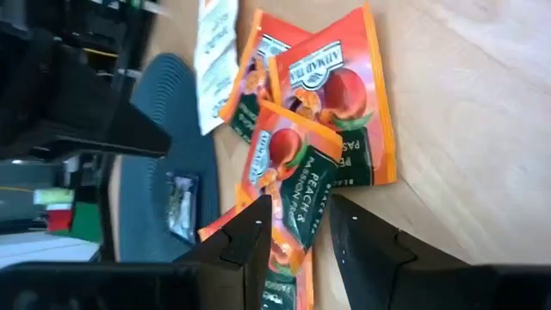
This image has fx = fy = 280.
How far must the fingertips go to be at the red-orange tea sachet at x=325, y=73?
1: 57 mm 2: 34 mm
1

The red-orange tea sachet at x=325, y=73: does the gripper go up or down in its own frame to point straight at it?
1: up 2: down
1

